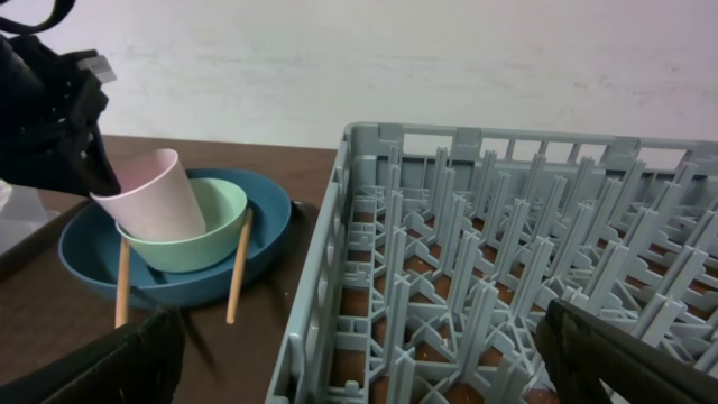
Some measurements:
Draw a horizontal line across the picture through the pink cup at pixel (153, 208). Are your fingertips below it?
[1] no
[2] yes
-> 2
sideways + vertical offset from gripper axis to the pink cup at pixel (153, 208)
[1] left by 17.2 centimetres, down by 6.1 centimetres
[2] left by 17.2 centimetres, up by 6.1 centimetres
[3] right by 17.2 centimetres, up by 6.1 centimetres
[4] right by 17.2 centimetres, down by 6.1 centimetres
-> 1
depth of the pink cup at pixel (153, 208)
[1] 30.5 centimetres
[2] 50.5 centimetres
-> 1
